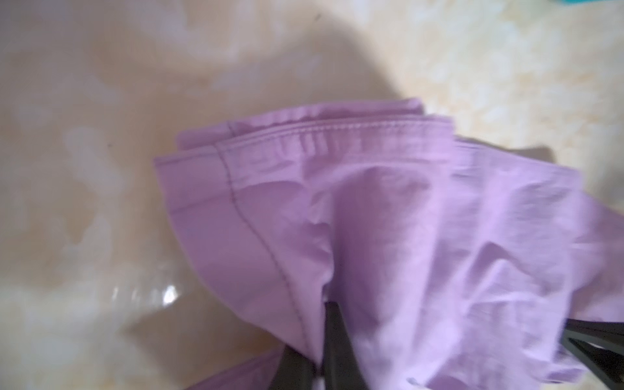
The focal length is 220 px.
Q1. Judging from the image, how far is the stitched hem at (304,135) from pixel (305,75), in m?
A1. 0.041 m.

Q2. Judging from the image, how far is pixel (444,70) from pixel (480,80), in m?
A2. 0.036 m.

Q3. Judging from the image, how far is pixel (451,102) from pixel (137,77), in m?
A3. 0.167 m.

